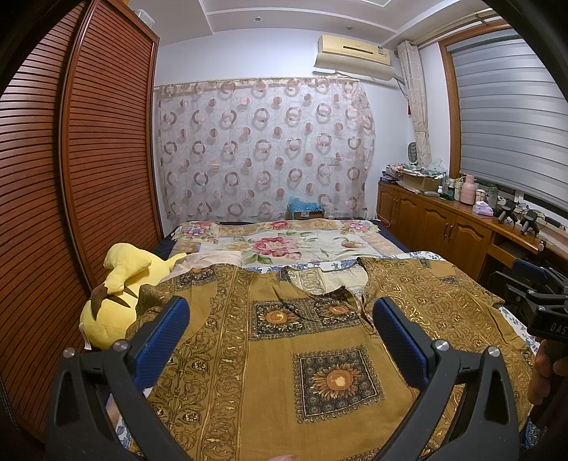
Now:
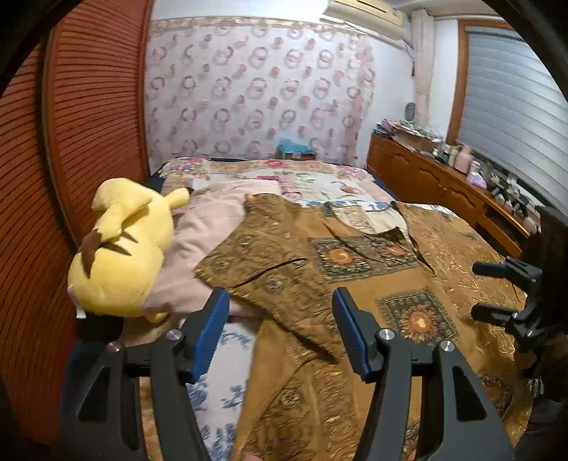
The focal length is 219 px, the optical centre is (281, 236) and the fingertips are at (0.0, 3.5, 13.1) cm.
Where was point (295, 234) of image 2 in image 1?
[241, 298]
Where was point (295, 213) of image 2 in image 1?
[249, 279]
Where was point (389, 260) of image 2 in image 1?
[327, 319]
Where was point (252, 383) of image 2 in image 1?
[168, 403]
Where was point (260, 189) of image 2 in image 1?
[220, 259]
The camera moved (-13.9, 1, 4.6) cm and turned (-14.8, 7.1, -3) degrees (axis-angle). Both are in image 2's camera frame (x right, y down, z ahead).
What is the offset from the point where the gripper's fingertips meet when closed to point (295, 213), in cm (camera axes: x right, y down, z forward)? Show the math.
Match in image 1: (249, 279)
Lens distortion: small
Corrected for the turn = (249, 279) rotated by (14.8, -7.1, 3) degrees = (220, 220)
Parallax in x = 220 - 295 = -75 px
Pixels from centre = 220 - 281 = -61 px
Depth = (focal length * move right - pixels from centre * move ahead) / parallax = (219 * (-13.9) - (-61) * 4.6) / (-75) = (-3044.1 - (-280.6)) / (-75) = -2763.5 / (-75) = 36.8 cm
Right of the camera ~ 2.2 cm
Down from the camera ~ -3.8 cm
From the fingertips = (right, down, depth) - fingertips = (2.2, -3.8, 36.8) - (0.0, 3.5, 13.1) = (2.2, -7.3, 23.7) cm
Is that point where the fingertips would close? no
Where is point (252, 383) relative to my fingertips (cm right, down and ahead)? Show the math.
Match in image 1: (168, 403)
Lens distortion: too large to triangulate
Estimated depth ~ 15.1 cm
Right of the camera ~ -2.4 cm
Down from the camera ~ 12.3 cm
From the fingertips = (right, down, depth) - fingertips = (-2.4, 12.3, 15.1) - (0.0, 3.5, 13.1) = (-2.4, 8.8, 2.0) cm
Is that point where the fingertips would close? no
